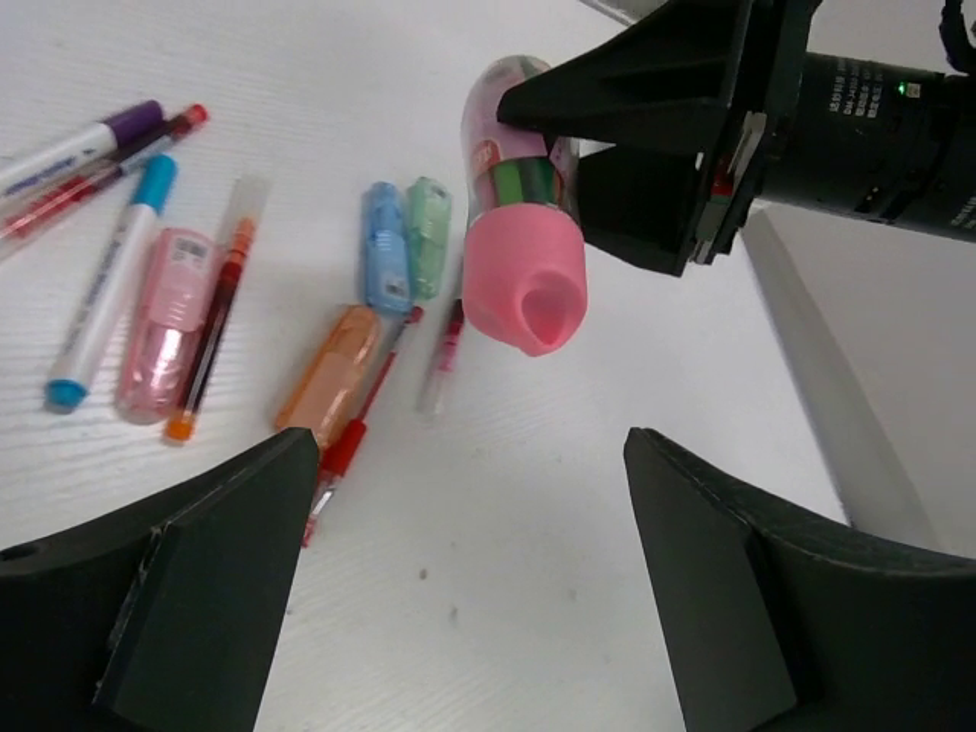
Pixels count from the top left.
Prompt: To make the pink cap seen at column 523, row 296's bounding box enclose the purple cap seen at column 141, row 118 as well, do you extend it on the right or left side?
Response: left

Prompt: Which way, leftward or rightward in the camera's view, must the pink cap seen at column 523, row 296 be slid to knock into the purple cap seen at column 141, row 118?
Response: leftward

